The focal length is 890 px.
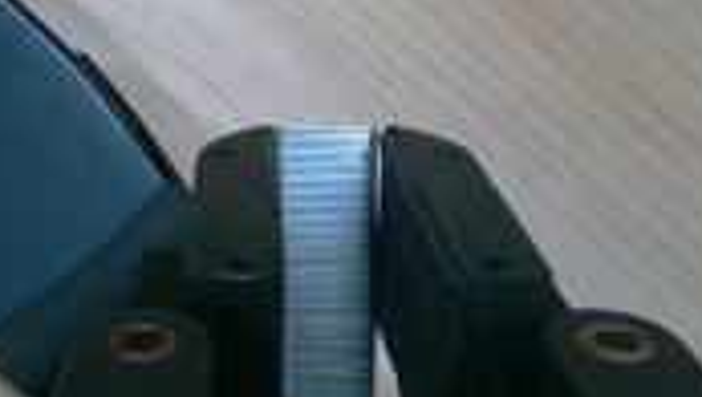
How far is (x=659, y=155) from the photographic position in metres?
0.183

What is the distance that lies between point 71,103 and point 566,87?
3.91 inches

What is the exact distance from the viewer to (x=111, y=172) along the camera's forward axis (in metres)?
0.160

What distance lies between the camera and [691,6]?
19.1 cm

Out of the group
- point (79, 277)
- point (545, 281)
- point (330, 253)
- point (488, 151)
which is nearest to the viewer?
point (545, 281)

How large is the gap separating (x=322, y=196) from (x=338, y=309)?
0.044 feet

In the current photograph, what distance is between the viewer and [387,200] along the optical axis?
0.099 m

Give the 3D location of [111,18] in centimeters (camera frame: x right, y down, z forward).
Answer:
(-5.1, -3.9, 18.3)

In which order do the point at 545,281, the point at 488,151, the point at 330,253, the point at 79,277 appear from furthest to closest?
the point at 488,151
the point at 79,277
the point at 330,253
the point at 545,281

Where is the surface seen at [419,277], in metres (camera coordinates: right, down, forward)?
(0.006, 0.007, 0.086)

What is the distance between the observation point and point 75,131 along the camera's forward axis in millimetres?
161

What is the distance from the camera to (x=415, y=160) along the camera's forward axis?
0.097 m

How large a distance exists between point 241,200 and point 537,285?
30 millimetres

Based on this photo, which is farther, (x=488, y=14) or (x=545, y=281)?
(x=488, y=14)

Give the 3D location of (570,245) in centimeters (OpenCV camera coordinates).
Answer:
(4.2, 0.9, 17.7)

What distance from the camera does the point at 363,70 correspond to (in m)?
0.183

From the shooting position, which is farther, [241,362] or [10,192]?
[10,192]

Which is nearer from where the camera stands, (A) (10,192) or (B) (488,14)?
(A) (10,192)

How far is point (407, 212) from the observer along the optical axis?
0.091 metres

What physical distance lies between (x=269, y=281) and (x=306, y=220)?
2.9cm

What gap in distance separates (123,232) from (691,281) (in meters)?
0.108

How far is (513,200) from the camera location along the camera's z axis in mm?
179

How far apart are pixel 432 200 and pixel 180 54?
10.7 centimetres
